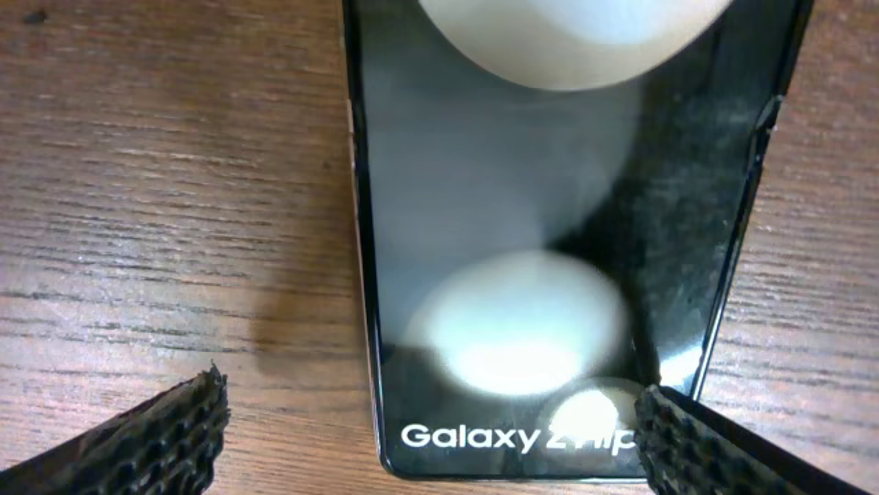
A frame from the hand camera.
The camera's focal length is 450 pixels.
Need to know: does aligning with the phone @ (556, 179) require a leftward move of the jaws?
no
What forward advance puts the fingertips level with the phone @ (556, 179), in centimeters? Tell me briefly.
The phone @ (556, 179) is 0.9 cm ahead.
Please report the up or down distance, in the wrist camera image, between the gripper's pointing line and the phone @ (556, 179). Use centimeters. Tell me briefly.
Jog 4.7 cm up.
